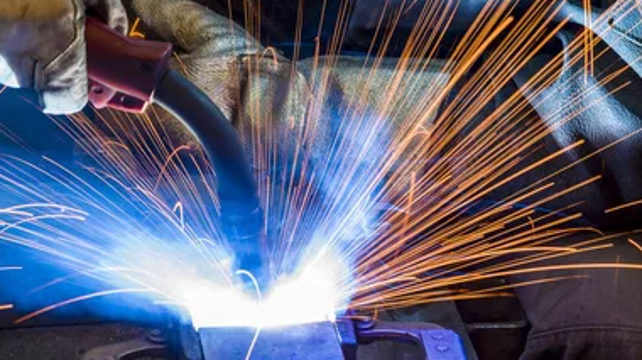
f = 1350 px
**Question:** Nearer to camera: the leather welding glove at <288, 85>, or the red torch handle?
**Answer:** the red torch handle

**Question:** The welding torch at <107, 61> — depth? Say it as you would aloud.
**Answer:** thirty-one inches

